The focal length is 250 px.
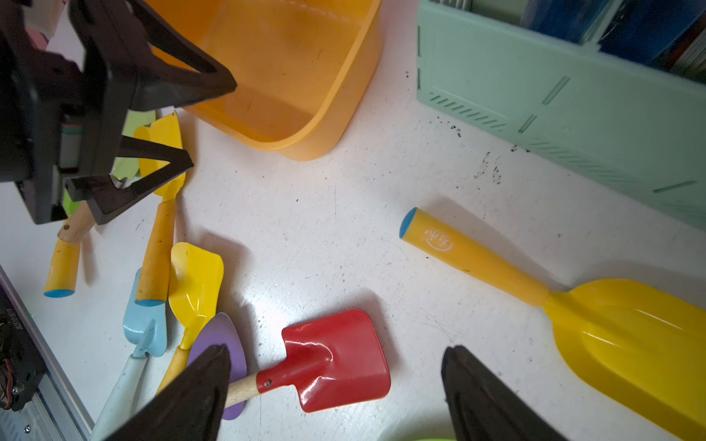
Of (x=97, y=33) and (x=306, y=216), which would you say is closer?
(x=97, y=33)

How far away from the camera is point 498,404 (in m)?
0.066

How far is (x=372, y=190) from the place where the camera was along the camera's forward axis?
0.735 feet

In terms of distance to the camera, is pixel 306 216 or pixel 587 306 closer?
pixel 587 306

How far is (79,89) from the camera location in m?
0.117

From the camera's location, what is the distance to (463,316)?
0.193m

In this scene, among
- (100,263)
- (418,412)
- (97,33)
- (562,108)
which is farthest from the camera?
(100,263)

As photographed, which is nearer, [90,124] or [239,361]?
[90,124]

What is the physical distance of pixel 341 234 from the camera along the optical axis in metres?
0.229

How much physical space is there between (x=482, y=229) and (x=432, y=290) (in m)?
0.060

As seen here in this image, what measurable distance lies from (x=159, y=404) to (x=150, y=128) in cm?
34.2

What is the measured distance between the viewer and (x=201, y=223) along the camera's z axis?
28.1 centimetres

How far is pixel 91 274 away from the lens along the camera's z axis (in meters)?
0.329

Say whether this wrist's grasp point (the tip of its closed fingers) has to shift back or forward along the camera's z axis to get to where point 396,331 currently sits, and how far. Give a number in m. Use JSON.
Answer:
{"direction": "forward", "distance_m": 0.112}

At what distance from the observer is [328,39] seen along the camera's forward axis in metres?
0.249

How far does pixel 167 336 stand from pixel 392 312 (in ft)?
0.841

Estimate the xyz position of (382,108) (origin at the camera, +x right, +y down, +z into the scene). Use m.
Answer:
(0.038, -0.097, 0.229)

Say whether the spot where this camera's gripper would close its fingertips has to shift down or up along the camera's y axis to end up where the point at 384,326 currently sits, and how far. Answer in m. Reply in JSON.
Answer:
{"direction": "down", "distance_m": 0.034}

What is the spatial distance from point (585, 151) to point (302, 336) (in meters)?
0.247

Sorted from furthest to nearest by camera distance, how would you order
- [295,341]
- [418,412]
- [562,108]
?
1. [295,341]
2. [418,412]
3. [562,108]

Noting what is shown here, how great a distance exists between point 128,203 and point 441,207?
0.244 m

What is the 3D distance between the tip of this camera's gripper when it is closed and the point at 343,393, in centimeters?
13.8

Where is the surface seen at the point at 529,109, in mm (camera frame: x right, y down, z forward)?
(121, -66, 159)

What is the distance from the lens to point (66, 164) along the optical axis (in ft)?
0.453

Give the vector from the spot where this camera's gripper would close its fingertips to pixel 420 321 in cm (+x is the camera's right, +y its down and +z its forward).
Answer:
(6.4, 2.6, 10.7)

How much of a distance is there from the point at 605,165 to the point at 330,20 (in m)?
0.257

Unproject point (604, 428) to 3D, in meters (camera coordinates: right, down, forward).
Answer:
(0.172, 0.127, 0.162)
